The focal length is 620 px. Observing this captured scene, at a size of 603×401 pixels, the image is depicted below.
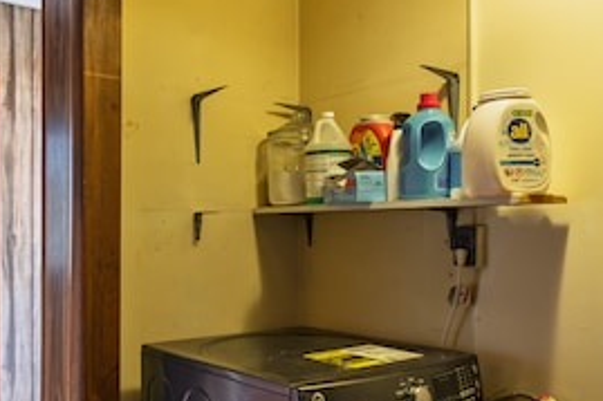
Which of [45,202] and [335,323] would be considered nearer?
[45,202]

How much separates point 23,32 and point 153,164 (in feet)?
4.55

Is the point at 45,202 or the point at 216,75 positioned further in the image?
the point at 216,75

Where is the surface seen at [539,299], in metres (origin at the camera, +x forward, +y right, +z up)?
(1.79, 0.62, -0.27)

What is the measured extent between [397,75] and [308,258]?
0.71 m

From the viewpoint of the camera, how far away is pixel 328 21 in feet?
7.66

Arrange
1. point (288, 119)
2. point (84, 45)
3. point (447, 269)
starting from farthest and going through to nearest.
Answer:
1. point (288, 119)
2. point (447, 269)
3. point (84, 45)

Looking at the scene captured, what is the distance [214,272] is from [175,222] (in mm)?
226

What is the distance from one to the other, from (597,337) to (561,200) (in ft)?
1.19

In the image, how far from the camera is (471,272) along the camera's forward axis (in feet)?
6.28

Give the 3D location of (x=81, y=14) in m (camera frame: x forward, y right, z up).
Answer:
(1.66, -0.61, 0.51)

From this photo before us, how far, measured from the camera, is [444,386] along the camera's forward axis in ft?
5.25

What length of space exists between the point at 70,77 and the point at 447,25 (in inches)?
44.7

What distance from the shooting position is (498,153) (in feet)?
5.26

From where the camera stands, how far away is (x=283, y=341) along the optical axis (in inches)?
76.2

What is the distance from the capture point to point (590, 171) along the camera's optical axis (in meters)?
1.73

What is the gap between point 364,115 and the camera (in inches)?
87.1

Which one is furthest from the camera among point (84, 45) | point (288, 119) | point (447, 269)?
point (288, 119)

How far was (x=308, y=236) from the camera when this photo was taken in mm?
2352

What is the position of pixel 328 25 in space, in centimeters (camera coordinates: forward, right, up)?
(233, 7, 62)

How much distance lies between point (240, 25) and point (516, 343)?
1.37 metres

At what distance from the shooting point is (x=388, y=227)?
2.12 m

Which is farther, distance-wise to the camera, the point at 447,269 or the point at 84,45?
the point at 447,269
